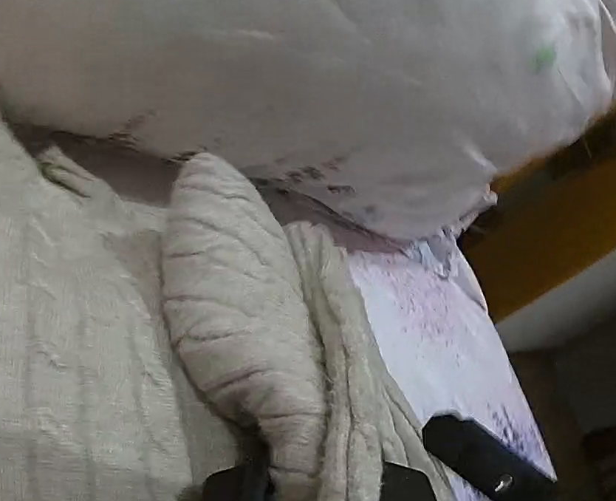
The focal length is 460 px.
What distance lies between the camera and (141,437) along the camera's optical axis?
4.08 inches

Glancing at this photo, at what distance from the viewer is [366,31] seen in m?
0.173

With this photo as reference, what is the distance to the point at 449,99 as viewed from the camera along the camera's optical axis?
21.6 centimetres

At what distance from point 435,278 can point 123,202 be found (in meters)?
0.351

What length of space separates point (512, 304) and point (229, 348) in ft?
5.442

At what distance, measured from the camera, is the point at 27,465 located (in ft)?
0.260

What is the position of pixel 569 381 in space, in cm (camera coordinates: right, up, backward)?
(252.3, -117.8, -370.7)

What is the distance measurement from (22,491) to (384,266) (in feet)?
1.111

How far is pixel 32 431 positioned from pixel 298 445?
0.063 meters

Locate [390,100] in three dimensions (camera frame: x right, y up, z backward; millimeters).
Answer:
(39, 73, -208)

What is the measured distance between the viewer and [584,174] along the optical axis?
1.420 meters

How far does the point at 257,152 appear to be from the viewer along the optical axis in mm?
229

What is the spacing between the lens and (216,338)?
118mm

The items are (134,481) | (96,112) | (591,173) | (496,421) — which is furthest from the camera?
(591,173)

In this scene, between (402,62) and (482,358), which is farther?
(482,358)

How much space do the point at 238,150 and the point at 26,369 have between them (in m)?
0.158

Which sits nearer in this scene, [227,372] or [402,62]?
[227,372]

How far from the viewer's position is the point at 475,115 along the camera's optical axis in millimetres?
233

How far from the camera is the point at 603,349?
3514mm

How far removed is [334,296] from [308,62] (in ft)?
0.344

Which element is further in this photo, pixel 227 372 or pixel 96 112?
pixel 96 112

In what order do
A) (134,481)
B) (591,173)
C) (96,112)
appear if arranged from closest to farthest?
(134,481)
(96,112)
(591,173)

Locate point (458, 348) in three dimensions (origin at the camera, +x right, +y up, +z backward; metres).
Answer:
(0.143, -0.090, -0.408)
